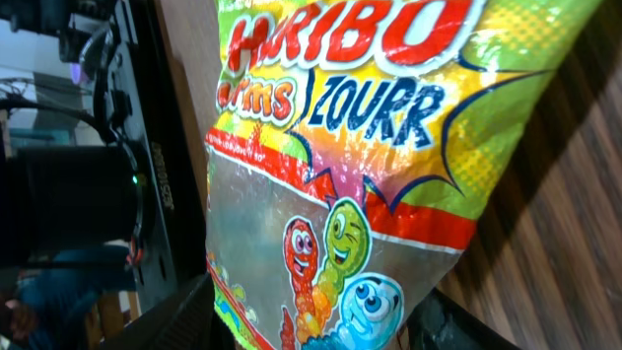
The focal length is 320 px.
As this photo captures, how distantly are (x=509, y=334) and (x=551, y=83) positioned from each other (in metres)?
0.075

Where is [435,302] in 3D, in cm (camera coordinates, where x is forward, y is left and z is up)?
(7.5, -2.9, -3.0)

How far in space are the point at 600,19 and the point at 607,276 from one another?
65 mm

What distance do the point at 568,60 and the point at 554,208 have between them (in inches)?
1.57

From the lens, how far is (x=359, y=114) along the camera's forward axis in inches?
3.08

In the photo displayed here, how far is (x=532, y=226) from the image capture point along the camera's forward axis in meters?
0.092

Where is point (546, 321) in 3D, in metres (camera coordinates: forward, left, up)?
(0.091, -0.067, -0.042)

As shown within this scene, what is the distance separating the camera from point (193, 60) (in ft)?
0.701

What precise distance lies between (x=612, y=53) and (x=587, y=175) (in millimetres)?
31

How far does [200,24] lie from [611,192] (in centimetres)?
21.8

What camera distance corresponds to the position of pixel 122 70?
224 mm

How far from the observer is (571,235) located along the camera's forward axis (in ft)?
0.282

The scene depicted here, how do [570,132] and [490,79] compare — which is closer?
[490,79]

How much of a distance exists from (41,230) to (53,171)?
31 mm

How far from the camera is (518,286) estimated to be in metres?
0.095

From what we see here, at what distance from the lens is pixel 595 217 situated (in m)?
0.082

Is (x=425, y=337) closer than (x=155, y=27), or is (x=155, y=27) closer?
(x=425, y=337)

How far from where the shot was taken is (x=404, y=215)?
0.233 ft

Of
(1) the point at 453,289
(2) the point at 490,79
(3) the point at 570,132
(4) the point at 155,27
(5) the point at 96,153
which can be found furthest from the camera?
(4) the point at 155,27

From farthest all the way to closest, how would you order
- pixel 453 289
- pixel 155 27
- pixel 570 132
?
pixel 155 27
pixel 453 289
pixel 570 132

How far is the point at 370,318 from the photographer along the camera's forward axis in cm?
7.6

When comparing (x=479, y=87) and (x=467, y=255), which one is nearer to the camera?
(x=479, y=87)

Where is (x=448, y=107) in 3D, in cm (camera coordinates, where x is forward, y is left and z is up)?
(6.6, -2.8, 1.4)
